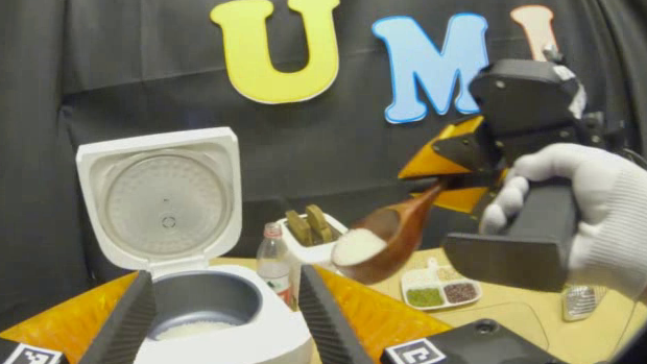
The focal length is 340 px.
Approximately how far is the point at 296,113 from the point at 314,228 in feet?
1.21

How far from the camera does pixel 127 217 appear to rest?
469 mm

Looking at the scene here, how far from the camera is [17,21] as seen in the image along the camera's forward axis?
1.709ft

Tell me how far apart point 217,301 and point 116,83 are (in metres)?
0.76

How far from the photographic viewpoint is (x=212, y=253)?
58.1 centimetres

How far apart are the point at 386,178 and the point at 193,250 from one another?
57.9cm

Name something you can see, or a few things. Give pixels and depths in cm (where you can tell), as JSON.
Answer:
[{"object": "rice cooker", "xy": [207, 349], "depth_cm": 32.8}, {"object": "toaster", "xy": [315, 240], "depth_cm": 70.7}, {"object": "wooden spoon", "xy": [389, 233]}]

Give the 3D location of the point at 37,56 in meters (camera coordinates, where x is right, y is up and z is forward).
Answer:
(-0.816, 0.392, 0.631)

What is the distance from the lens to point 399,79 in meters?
0.87

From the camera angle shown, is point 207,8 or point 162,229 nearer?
point 162,229

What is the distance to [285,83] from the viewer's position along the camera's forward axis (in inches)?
33.63

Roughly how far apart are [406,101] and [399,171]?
0.719ft

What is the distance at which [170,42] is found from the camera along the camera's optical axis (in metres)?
0.80

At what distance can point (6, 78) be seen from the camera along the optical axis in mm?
532

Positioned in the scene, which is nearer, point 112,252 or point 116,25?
point 112,252

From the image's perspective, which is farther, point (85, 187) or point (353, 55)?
point (353, 55)

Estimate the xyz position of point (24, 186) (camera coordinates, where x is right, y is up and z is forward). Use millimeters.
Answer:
(-780, -56, 629)

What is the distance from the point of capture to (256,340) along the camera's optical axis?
34.9 cm
